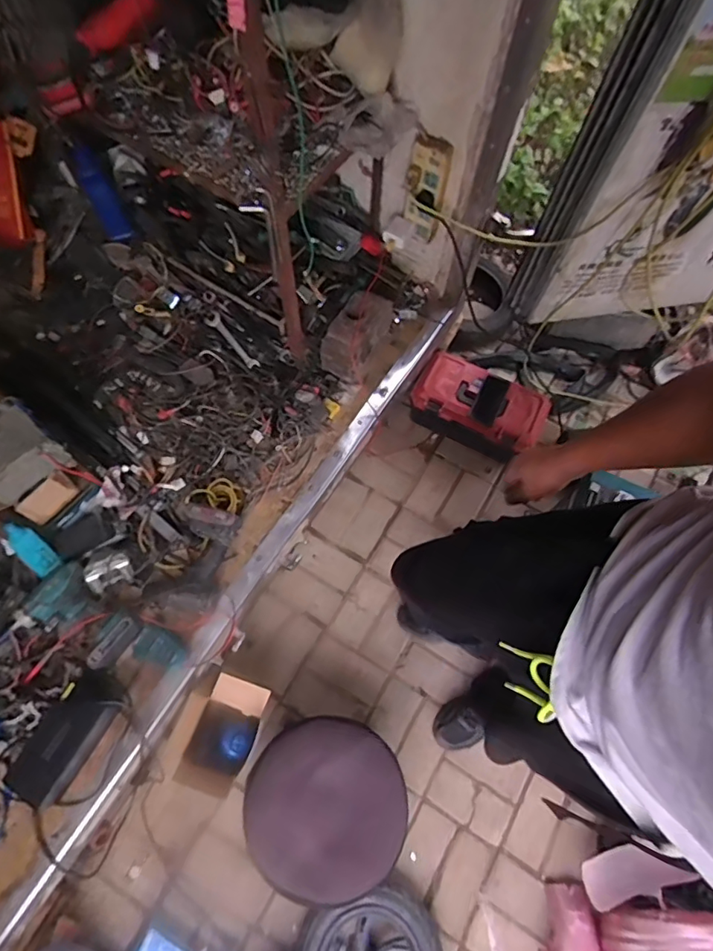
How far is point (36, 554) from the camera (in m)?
0.95
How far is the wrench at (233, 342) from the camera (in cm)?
123.7
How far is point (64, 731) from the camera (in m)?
0.89
